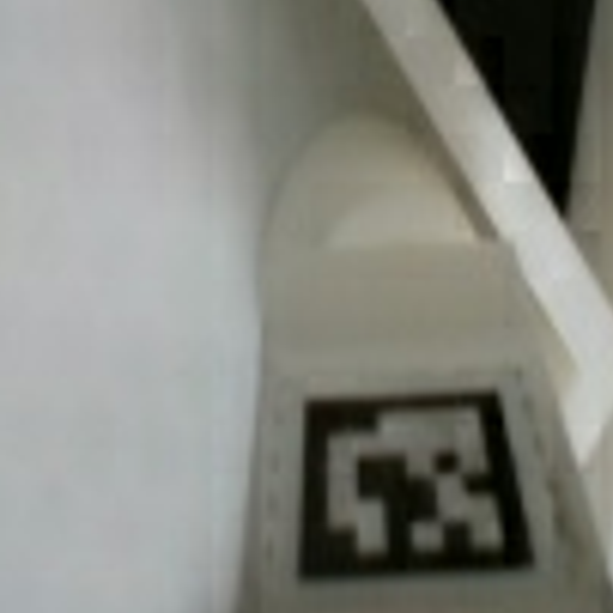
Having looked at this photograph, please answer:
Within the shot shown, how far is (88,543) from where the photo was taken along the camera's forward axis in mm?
149

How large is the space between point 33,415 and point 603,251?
3.45 inches

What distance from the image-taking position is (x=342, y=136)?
0.500 ft

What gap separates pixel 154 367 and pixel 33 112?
0.032 m

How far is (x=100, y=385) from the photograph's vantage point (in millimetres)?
159

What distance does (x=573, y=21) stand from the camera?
155 millimetres

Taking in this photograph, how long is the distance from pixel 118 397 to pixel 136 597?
0.021 meters

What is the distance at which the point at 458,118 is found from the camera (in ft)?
0.420

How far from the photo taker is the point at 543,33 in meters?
0.155

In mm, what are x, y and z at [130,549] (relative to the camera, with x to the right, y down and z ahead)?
(-27, 21, 152)

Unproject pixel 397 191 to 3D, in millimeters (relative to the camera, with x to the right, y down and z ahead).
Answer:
(14, -10, 144)

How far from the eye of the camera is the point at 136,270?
15.8 cm

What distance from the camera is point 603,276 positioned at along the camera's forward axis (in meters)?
0.146

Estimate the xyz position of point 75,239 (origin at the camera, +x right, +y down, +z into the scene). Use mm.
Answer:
(-36, -6, 152)

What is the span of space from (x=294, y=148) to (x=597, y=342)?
0.051 metres

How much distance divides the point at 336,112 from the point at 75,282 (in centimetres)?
4.4

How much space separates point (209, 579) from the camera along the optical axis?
15.2cm

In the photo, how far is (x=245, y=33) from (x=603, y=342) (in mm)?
61
